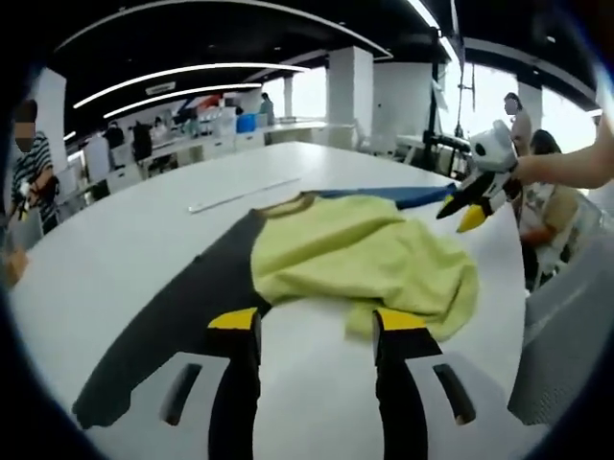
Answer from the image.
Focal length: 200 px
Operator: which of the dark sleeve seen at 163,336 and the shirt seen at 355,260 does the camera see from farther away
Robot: the shirt
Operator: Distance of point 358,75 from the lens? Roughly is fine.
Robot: 3207 millimeters
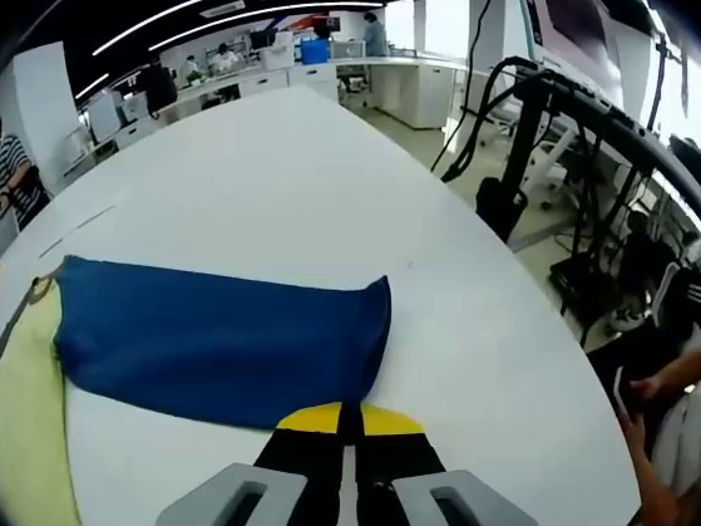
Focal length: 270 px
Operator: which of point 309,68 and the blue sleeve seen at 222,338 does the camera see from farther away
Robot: point 309,68
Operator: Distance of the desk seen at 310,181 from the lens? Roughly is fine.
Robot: 262 millimeters
